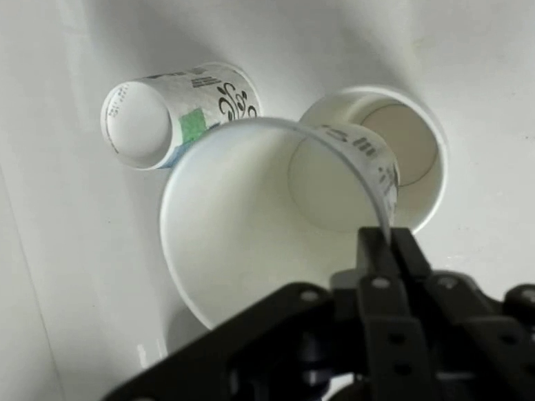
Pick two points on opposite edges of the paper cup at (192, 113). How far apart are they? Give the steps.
Real size ~ 12.7 cm
Edges: (103, 134), (257, 99)
Apparent size = sqrt((257 - 103)**2 + (134 - 99)**2) = 158 px
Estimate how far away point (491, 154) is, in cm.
37.4
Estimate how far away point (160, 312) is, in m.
0.521
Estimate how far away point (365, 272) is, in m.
0.145
